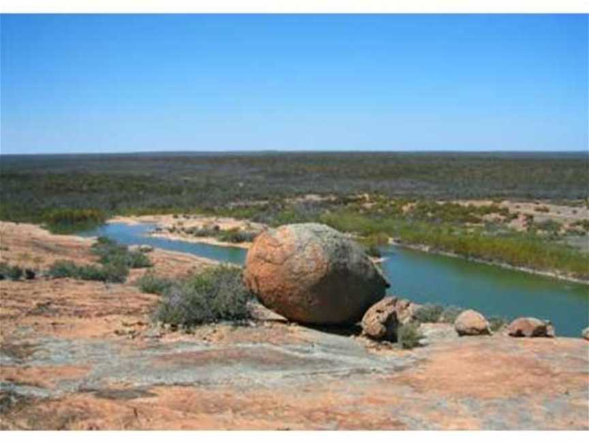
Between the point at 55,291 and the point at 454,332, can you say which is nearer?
the point at 454,332

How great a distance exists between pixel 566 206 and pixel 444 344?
3563cm

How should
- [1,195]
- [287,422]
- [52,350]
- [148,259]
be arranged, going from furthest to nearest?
[1,195]
[148,259]
[52,350]
[287,422]

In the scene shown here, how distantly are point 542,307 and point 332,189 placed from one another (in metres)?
40.4

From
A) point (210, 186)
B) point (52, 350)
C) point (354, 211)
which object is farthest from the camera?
point (210, 186)

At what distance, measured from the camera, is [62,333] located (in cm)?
1191

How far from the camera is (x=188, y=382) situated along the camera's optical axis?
30.5 feet

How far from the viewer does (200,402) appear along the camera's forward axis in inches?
338

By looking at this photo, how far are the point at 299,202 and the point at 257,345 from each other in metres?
35.6

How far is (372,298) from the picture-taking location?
41.8 feet

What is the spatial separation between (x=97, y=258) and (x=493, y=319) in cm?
1268

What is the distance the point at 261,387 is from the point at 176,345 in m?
2.20

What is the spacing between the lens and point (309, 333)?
39.3ft

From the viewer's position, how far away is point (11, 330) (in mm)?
11992

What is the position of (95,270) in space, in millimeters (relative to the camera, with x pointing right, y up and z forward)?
(-4821, -1199, 19219)

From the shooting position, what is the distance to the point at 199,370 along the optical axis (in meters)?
9.82

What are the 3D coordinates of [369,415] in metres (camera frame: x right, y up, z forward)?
(0.79, -2.05, 8.35)

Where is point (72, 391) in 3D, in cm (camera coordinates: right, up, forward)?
(-246, -189, 880)

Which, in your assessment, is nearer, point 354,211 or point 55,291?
point 55,291

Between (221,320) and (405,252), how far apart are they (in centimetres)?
1744

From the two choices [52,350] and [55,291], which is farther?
[55,291]

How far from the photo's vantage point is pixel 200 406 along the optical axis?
8.45m

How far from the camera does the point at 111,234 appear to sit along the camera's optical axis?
34.6 meters
